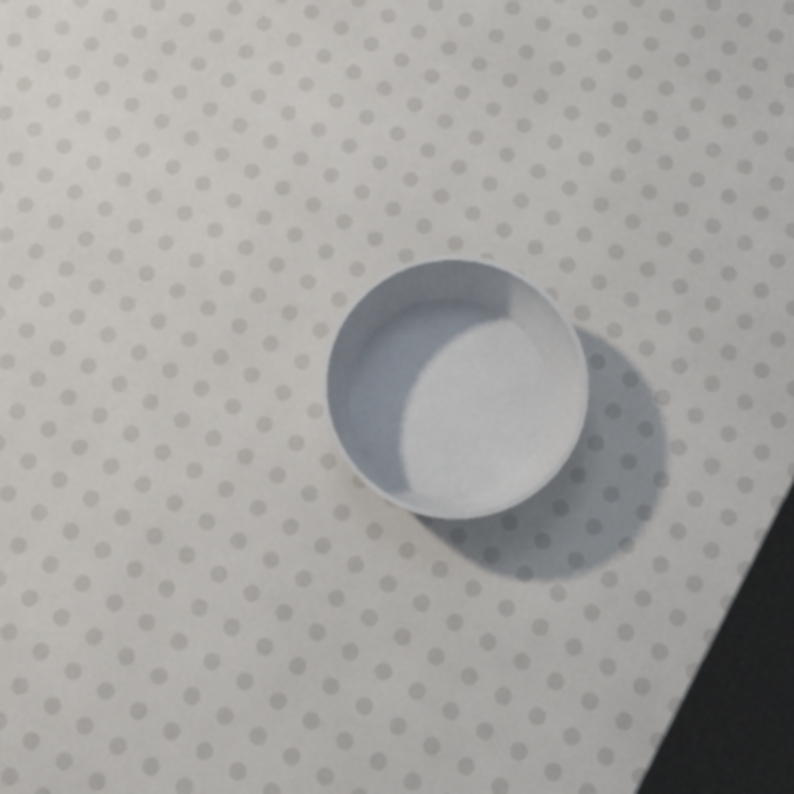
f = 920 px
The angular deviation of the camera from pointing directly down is 9 deg.
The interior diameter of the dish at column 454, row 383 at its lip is 4.1 inches.
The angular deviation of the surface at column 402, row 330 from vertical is 90 deg.
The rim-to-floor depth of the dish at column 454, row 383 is 1.4 inches.
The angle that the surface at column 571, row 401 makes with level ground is 80 deg.
